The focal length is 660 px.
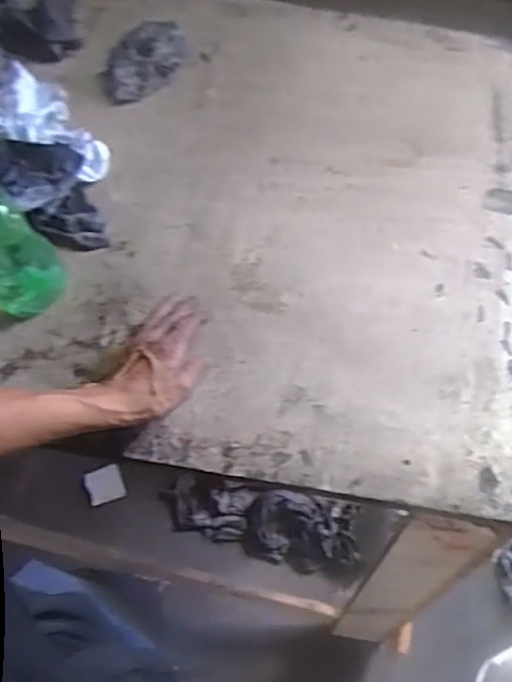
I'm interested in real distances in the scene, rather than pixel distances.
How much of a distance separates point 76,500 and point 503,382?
109.0 cm

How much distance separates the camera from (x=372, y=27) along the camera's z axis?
1.14m

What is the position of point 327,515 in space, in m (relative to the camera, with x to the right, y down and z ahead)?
(0.162, 0.398, 1.450)

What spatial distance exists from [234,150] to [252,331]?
0.30 metres

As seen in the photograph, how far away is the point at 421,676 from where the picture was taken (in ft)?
4.20

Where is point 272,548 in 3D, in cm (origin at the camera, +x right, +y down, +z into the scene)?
(3.5, 46.8, 143.5)

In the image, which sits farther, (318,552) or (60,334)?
(318,552)

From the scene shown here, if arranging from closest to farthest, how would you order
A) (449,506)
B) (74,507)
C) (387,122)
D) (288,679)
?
(449,506), (387,122), (288,679), (74,507)

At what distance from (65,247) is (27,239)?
0.346 feet

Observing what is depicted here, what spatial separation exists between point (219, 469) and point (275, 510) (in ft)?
2.64

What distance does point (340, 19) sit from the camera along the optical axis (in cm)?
115.5

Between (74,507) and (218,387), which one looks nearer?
(218,387)

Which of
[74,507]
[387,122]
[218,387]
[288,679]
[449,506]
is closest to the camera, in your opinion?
[449,506]

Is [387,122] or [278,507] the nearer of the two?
[387,122]

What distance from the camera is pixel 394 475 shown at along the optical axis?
67.6 cm

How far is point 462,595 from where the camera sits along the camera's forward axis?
4.558 ft

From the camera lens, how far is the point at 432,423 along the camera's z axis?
70.6 centimetres

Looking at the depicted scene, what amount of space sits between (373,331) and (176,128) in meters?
0.43

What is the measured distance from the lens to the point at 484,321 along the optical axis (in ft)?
2.57

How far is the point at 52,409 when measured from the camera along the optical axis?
2.001 ft

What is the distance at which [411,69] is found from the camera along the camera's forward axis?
42.66 inches

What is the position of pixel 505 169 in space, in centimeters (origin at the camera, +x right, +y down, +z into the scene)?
(35.1, -23.9, 92.6)

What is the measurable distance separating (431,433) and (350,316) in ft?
0.58
